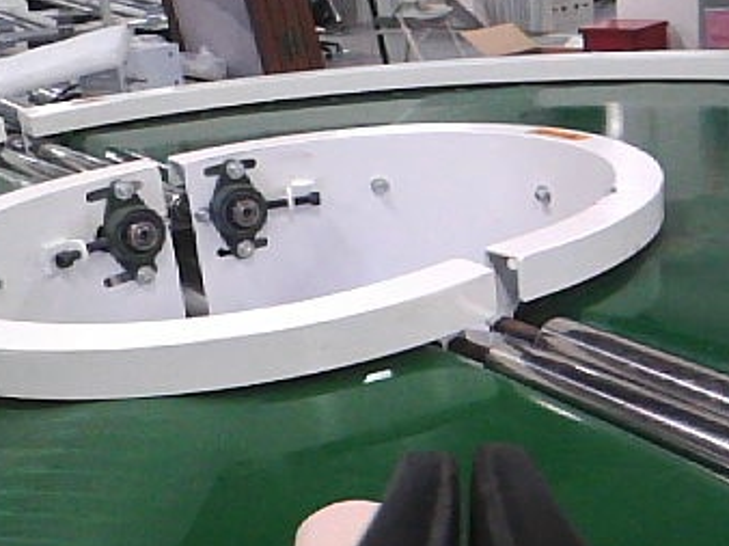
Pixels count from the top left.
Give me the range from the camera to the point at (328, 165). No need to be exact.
46 inches from the camera.
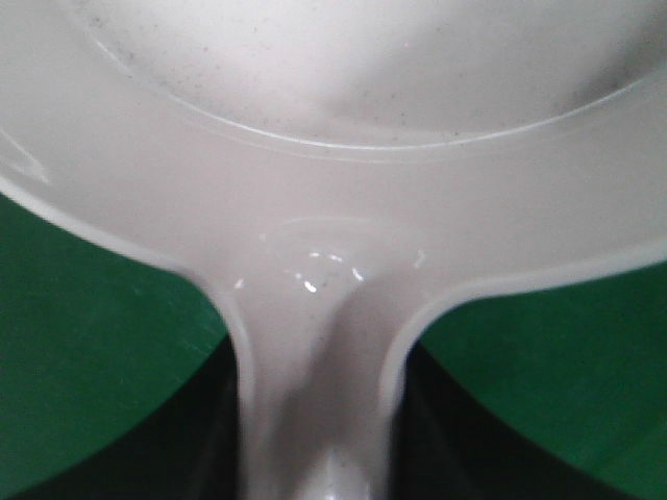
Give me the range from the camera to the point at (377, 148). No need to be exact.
6 inches from the camera.
